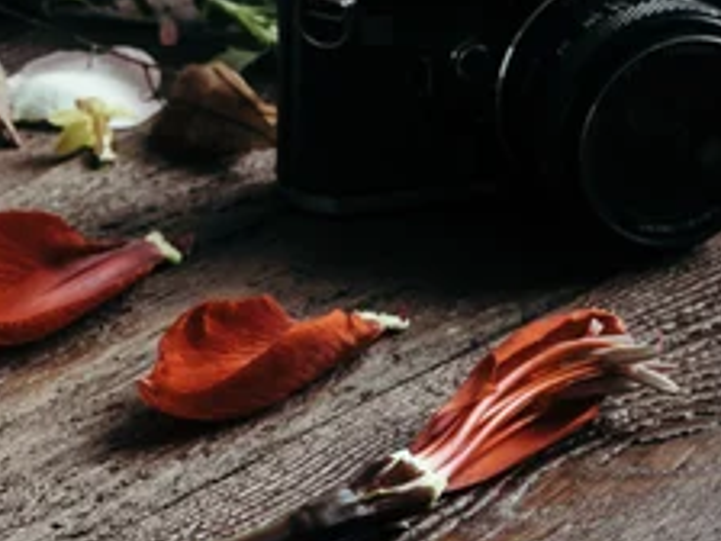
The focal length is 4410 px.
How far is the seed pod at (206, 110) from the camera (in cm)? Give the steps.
Opposite edges: (152, 125), (277, 125)
Actual span: about 3.0 cm
Apparent span = 277 - 152 = 125 px
Distance = focal length * actual span / apparent span = 4410 * 3.0 / 125 = 105.8 cm
